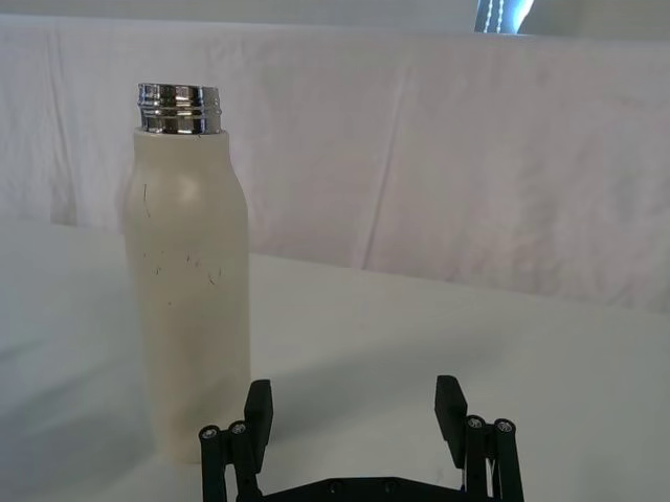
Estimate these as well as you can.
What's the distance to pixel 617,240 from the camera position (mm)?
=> It's roughly 535 mm from the lens.
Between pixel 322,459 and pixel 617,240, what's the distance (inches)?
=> About 19.1 in, straight-line.
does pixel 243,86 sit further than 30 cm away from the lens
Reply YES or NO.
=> YES.
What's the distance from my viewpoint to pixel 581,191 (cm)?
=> The depth is 52.3 cm.
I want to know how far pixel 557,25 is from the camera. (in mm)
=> Pixel 557,25 sits about 652 mm away.
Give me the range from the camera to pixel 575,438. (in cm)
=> Close to 30.2 cm.
